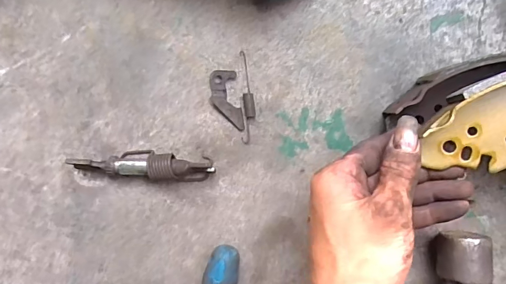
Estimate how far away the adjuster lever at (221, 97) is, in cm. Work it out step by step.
Opposite edges: (229, 70), (238, 130)
Actual size ~ 5.2 cm
Size in the image = sqrt((238 - 229)**2 + (130 - 70)**2) = 61 px
Focal length ~ 390 px
Depth = focal length * actual size / size in the image = 390 * 5.2 / 61 = 33.2 cm
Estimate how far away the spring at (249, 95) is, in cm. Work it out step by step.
Opposite edges: (243, 51), (246, 144)
Actual size ~ 7.9 cm
Size in the image = sqrt((246 - 243)**2 + (144 - 51)**2) = 93 px
Depth = focal length * actual size / size in the image = 390 * 7.9 / 93 = 33.1 cm
